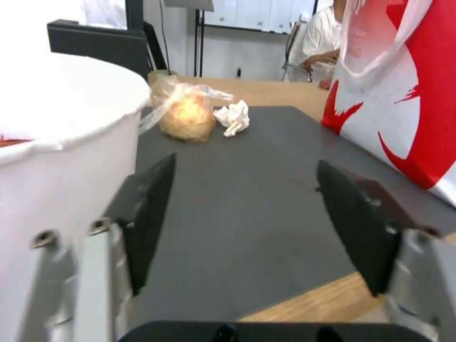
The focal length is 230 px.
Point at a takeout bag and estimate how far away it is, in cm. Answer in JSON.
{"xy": [404, 94], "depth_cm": 33.2}
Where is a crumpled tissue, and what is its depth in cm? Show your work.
Position in the image: (233, 118)
Endpoints: (221, 124), (248, 111)
Span in the image = √((248 - 221)² + (124 - 111)²) = 30 px
Physical span ≈ 5.4 cm
Distance from the camera = focal length · physical span / span in the image = 230 · 5.4 / 30 = 41.4 cm
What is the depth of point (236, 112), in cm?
40.3
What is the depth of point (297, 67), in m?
2.143
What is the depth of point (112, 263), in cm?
7.4
